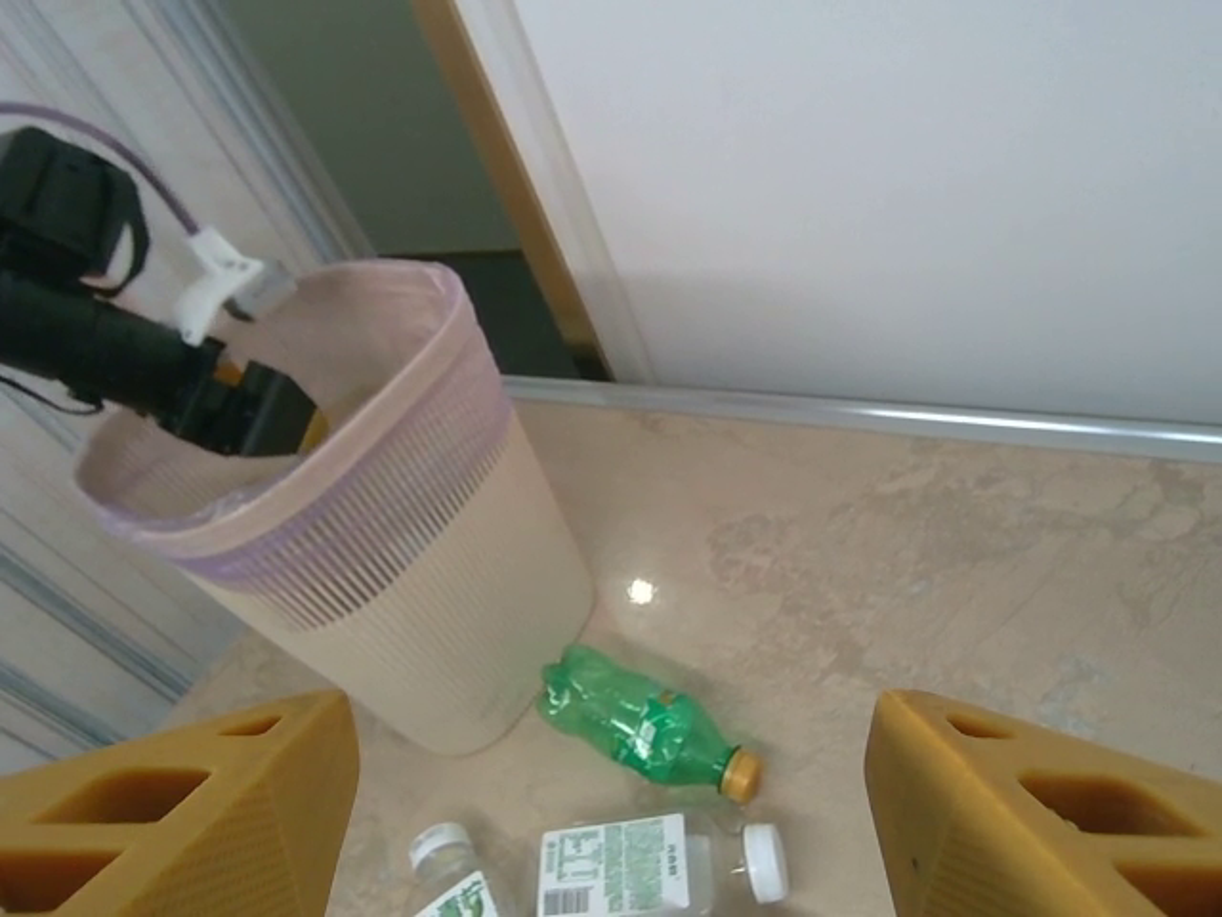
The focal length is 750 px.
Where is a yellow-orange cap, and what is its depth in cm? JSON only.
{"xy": [739, 782], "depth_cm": 46.8}
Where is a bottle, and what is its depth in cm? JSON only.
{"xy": [646, 726], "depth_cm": 49.0}
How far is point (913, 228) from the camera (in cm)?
62.9
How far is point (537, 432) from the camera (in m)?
0.858
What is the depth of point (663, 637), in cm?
60.1
